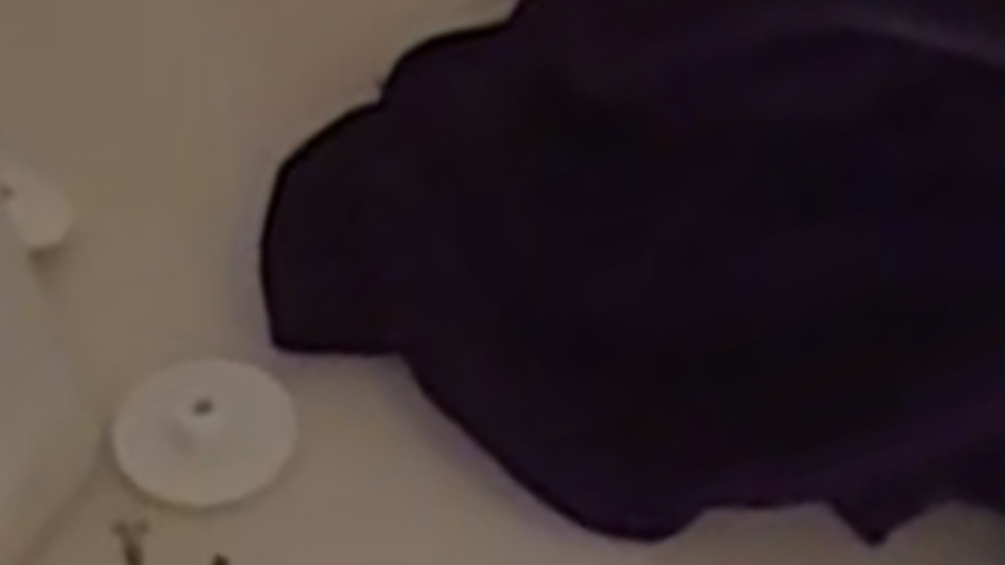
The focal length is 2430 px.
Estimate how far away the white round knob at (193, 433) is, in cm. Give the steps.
Edges: (110, 433), (298, 433)
True size ≈ 3.7 cm
Size in pixels = 298 − 110 = 188 px
Distance from the camera = focal length × true size / size in pixels = 2430 × 3.7 / 188 = 47.8 cm
